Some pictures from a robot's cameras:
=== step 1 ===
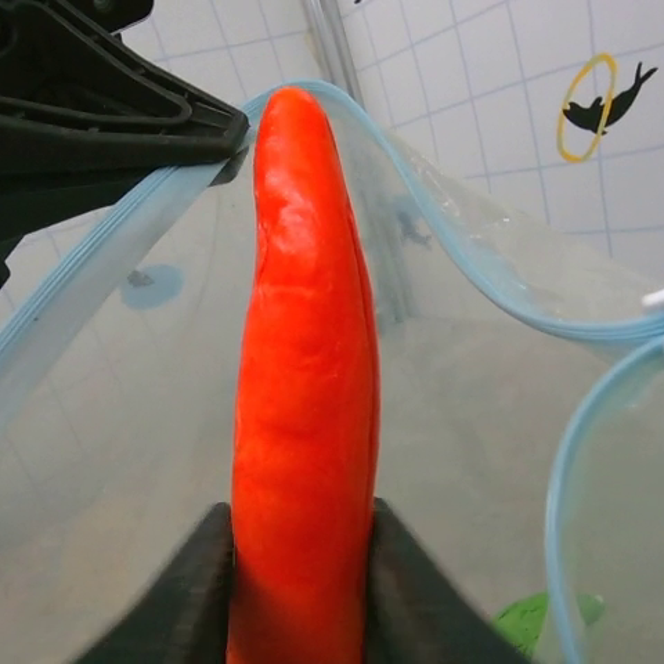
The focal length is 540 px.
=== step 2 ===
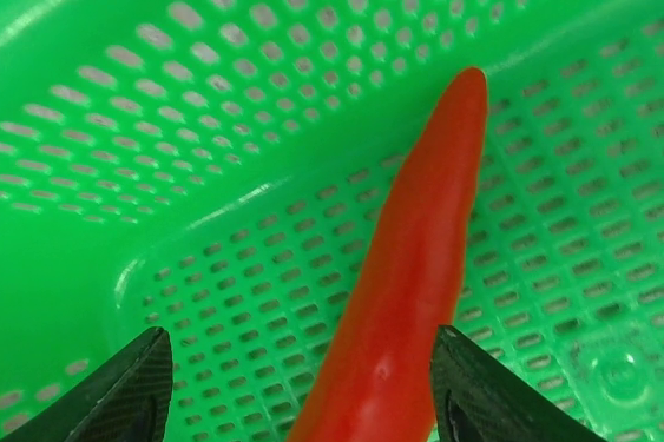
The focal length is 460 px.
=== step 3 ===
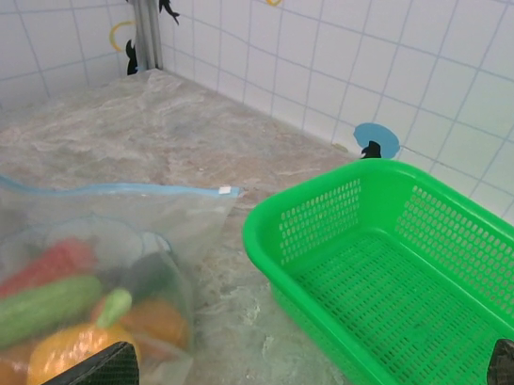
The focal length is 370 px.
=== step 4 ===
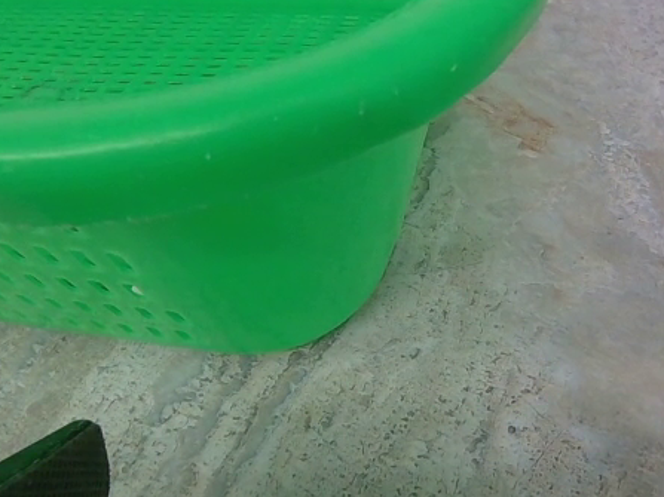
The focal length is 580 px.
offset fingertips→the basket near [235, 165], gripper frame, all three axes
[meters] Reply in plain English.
Reaching the basket near [235, 165] means the fingers travel 0.016 m left, 0.053 m up and 0.013 m back.
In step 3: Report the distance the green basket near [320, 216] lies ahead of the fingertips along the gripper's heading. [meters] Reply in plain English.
The fingertips would come level with the green basket near [320, 216] after a forward move of 0.332 m.
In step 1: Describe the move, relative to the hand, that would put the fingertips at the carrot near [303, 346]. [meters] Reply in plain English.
Along the gripper's own axes, the carrot near [303, 346] is offset from the fingertips by 0.000 m right, 0.039 m up and 0.004 m back.
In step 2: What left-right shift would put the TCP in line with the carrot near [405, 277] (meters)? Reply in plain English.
Centering the tool tip on the carrot near [405, 277] calls for a sideways translation of 0.029 m right.
